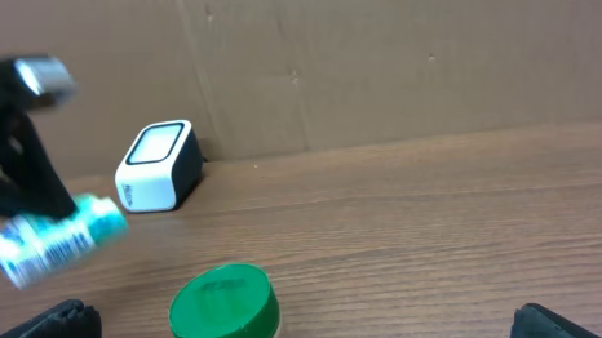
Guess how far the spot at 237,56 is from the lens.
61.8 cm
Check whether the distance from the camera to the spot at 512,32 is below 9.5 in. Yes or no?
No
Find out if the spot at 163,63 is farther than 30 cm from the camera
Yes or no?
Yes
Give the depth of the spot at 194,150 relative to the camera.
62.7 cm
